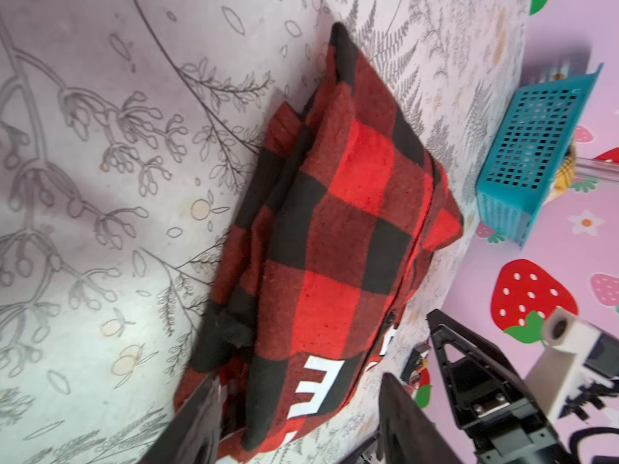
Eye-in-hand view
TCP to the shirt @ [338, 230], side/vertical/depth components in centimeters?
1.8 cm to the right, 1.9 cm up, 6.2 cm forward
